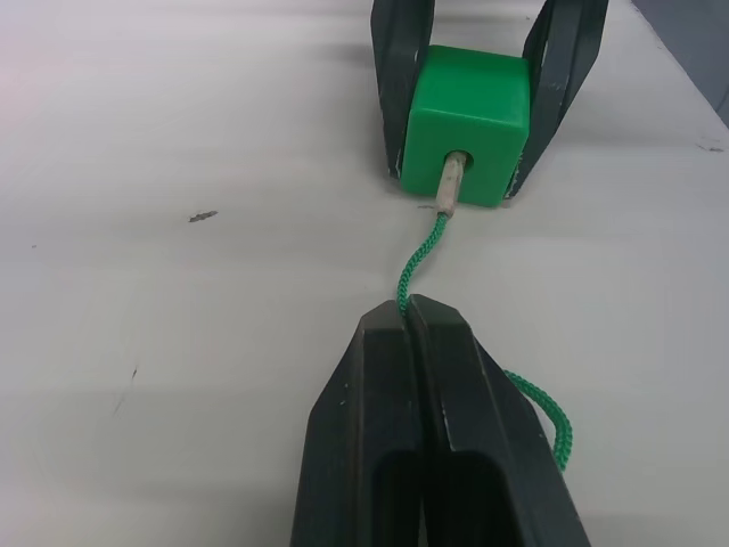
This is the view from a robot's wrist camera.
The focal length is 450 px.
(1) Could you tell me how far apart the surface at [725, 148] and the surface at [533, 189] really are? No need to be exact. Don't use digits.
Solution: Six centimetres.
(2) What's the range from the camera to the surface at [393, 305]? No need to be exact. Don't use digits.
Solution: Nine centimetres.
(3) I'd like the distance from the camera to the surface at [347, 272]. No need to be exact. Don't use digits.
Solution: Eleven centimetres.
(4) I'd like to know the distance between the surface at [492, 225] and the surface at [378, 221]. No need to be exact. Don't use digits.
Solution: Three centimetres.
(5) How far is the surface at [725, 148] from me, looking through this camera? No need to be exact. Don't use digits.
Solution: Thirteen centimetres.
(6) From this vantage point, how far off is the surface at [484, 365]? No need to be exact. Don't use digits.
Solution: Seven centimetres.
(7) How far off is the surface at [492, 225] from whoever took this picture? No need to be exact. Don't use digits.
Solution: Twelve centimetres.
